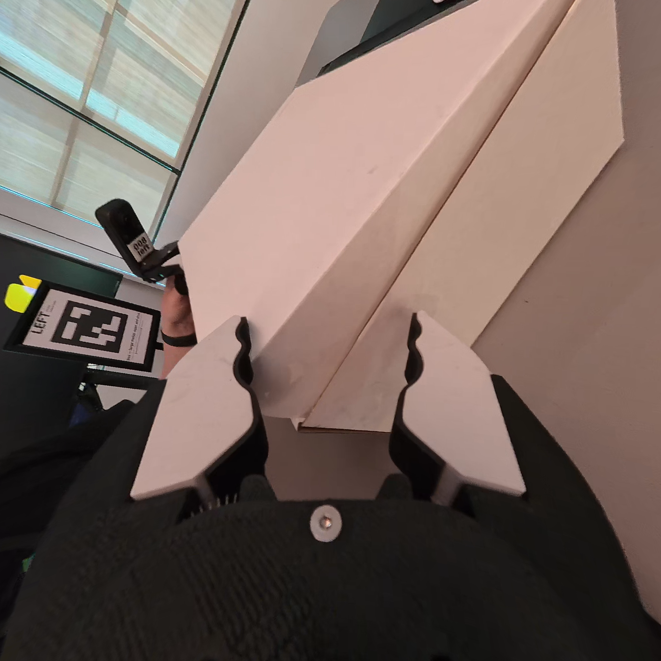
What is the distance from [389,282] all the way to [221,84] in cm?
309.5

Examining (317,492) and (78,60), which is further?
(78,60)

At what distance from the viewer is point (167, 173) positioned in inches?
94.70

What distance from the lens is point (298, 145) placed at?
21.6 cm

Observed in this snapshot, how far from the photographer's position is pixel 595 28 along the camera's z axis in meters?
0.119

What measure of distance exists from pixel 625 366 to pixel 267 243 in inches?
7.97

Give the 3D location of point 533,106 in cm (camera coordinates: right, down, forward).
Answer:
(9.1, -10.0, 12.4)

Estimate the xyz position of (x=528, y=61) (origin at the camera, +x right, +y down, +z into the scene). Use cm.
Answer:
(8.2, -11.1, 11.5)

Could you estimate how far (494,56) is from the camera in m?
0.110

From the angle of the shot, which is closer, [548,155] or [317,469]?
[548,155]

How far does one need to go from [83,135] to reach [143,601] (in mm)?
3127

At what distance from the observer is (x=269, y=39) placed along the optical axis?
2312 millimetres

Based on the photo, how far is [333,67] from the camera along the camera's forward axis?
0.530 m

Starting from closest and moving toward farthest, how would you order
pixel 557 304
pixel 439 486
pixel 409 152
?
pixel 439 486, pixel 409 152, pixel 557 304

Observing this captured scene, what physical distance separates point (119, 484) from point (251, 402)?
33 mm

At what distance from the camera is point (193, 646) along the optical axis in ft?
0.124

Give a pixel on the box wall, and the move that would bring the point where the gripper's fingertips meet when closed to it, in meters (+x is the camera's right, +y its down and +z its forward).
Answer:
[483, 221], offset (0.080, -0.048, -0.001)

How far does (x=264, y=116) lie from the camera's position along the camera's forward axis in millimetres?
2511
